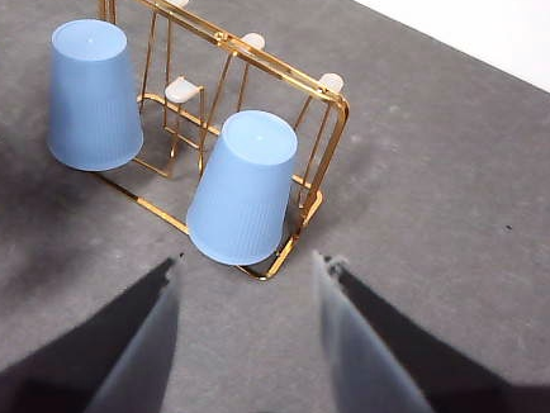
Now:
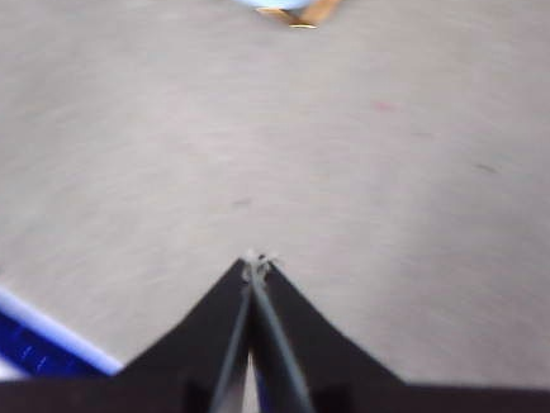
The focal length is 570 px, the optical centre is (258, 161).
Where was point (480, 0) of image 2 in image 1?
[415, 260]
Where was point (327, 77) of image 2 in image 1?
[282, 327]
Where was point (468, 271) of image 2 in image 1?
out of view
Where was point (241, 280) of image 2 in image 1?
on the gripper
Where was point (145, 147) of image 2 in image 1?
hidden
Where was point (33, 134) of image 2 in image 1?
hidden
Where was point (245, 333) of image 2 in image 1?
on the gripper
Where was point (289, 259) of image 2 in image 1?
out of view
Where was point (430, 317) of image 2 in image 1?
out of view
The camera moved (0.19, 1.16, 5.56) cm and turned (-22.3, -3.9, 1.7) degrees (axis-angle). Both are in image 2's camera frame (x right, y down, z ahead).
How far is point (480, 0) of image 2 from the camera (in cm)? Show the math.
In image 1: (415, 260)
Lens distortion: small
Without the rotation = (415, 260) rotated by (22.3, 3.9, -1.7) degrees = (460, 29)
Shift in y = 29 - 0 = 29 px
Pixels from centre = 29 - 161 = -132 px
Depth = (focal length * move down - pixels from centre * move ahead) / shift = (570 * 1.16 - (-132) * 5.56) / 29 = (661.2 - (-733.92)) / 29 = 1395.12 / 29 = 48.1 cm
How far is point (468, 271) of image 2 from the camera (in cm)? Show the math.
In image 1: out of view, so can't triangulate
Depth by eye ~ 40.2 cm
